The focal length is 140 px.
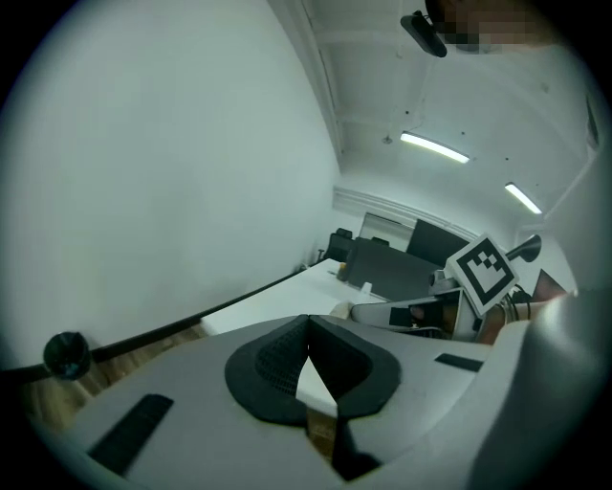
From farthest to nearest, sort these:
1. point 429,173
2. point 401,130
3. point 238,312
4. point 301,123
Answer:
point 429,173
point 401,130
point 301,123
point 238,312

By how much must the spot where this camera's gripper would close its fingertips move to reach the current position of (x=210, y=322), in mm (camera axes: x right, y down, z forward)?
(-185, 92, 106)

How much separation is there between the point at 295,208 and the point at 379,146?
2.776m

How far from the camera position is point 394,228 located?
3341 mm

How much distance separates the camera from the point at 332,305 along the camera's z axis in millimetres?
448

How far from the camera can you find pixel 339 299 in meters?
0.519

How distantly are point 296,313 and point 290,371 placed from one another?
28.8cm

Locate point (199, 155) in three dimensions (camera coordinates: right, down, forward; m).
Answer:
(-0.603, -0.495, 0.619)

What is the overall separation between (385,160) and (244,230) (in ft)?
12.100

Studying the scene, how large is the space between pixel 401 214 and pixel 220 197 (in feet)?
11.723

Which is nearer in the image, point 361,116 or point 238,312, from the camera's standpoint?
point 238,312

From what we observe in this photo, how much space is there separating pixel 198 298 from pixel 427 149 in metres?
4.284

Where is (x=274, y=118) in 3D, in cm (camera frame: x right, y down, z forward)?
(-27.8, -108.2, 99.1)

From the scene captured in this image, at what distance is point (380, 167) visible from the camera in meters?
3.103

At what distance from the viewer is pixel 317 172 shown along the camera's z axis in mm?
2167

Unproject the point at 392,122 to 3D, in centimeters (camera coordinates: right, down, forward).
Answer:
(155.0, -222.1, 192.2)

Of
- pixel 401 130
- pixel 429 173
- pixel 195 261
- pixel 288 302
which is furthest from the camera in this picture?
pixel 429 173

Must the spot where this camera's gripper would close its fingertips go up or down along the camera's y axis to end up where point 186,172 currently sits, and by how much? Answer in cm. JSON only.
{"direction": "up", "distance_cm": 43.7}

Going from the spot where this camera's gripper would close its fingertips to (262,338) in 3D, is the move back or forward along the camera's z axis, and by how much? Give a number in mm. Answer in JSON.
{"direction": "back", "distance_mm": 40}

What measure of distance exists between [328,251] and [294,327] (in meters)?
2.880

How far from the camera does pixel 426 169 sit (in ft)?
8.712

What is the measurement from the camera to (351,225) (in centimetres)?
367.1

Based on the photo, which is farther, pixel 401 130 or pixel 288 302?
pixel 401 130

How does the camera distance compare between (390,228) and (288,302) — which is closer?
(288,302)

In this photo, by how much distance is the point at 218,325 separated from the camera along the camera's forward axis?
0.218m

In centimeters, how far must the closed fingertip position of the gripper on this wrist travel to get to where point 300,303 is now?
31.5

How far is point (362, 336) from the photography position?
0.071 m
